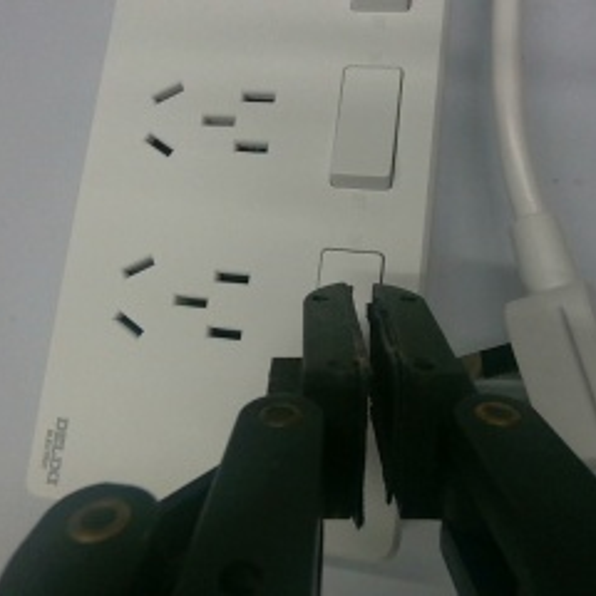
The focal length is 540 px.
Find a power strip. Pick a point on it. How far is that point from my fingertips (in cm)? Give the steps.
Where the fingertips would meet: at (354, 328), depth ≈ 11.2 cm
Power strip: at (257, 189), depth ≈ 12.5 cm
Forward = object depth - fingertip depth = 12.5 - 11.2 = 1.3 cm
Right of the fingertips ≈ -2.1 cm
Down from the fingertips ≈ -3.1 cm
Distance = √(forward² + right² + down²) = √(1.3² + (-2.1)² + (-3.1)²) = 4.0 cm
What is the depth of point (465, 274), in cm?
13.9
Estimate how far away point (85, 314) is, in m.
0.127
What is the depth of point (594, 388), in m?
0.097
